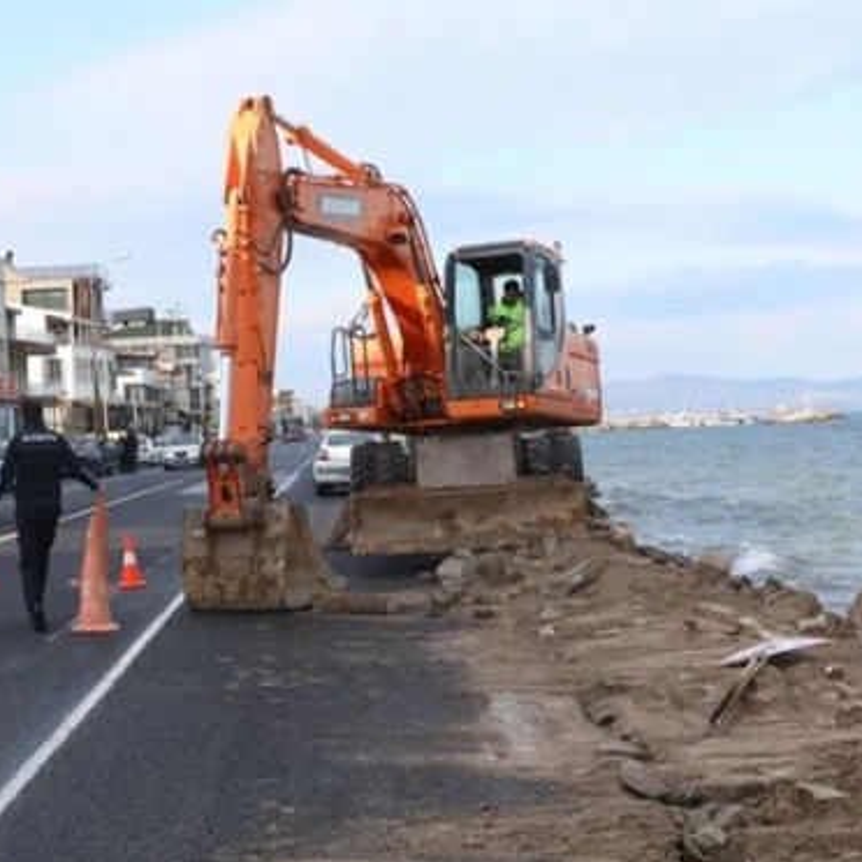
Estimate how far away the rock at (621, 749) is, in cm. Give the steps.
Opposite edges: (597, 747), (653, 755)
Physical span ≈ 30.9 cm
Span in the image = √((653 − 597)² + (755 − 747)²) = 57 px
Focal length ≈ 1580 px
Distance = focal length × physical span / span in the image = 1580 × 30.9 / 57 = 856.5 cm
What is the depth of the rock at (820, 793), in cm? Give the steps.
Opposite edges: (794, 787), (847, 795)
Physical span ≈ 24.2 cm
Span in the image = √((847 − 794)² + (795 − 787)²) = 54 px
Distance = focal length × physical span / span in the image = 1580 × 24.2 / 54 = 708.1 cm
